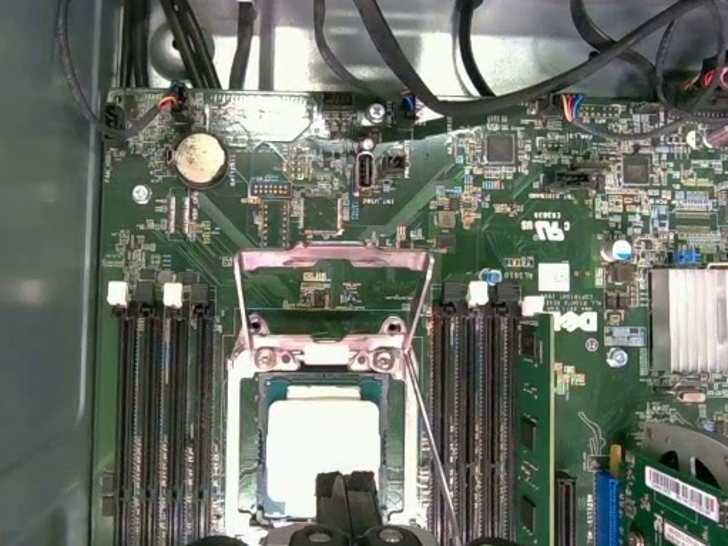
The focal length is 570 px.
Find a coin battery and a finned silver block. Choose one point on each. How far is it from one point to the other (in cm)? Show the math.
Coin battery: at (201, 157), depth ≈ 22.5 cm
Finned silver block: at (711, 321), depth ≈ 22.4 cm
Offset in the image plane ≈ 21.5 cm
Depth offset = 22.5 - 22.4 = 0.1 cm
Total distance = sqrt(offset in the image plane^2 + depth offset^2) = sqrt(21.5^2 + 0.1^2) = 21.5 cm
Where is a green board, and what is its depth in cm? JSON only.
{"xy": [287, 220], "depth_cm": 23.1}
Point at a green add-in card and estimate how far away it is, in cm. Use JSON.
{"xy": [691, 515], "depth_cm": 18.0}
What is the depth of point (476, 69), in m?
0.239
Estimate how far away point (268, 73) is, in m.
0.250
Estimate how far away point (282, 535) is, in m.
0.114
